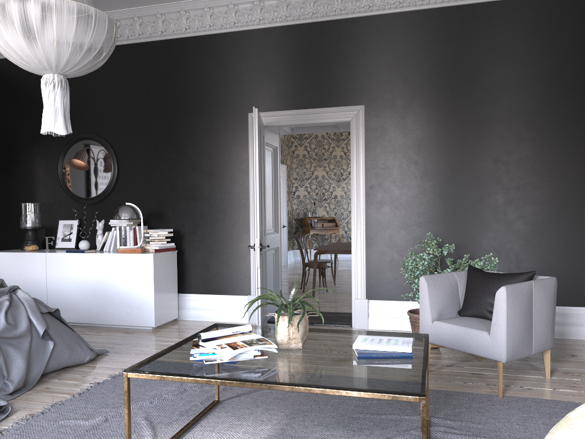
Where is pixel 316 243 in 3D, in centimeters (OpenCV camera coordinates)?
(67, 39, 1392)

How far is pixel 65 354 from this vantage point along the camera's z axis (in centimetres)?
435

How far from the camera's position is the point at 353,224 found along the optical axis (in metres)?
5.80

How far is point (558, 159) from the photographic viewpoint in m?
5.20

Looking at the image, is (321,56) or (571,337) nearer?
(571,337)

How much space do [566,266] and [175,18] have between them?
532cm

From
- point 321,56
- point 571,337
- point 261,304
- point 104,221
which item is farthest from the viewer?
point 104,221

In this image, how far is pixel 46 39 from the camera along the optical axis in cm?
299

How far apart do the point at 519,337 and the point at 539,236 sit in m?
2.04

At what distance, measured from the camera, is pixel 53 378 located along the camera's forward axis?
4.16 m

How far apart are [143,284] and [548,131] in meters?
4.68

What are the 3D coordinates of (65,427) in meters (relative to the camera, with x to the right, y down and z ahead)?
(-1.42, 1.24, 3.17)

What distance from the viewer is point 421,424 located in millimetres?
2122

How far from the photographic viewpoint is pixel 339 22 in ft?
18.9

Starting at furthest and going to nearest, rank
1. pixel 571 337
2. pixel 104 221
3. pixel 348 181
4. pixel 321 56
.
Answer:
pixel 348 181 → pixel 104 221 → pixel 321 56 → pixel 571 337

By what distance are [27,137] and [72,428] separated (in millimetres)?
5096

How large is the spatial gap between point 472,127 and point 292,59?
7.14ft

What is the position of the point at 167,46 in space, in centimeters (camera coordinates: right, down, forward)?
(-157, -230, 635)

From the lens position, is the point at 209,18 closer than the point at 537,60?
No

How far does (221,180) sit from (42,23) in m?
3.39

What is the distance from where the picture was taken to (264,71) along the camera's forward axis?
6018 millimetres

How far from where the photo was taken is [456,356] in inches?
182

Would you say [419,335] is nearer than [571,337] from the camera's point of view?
Yes
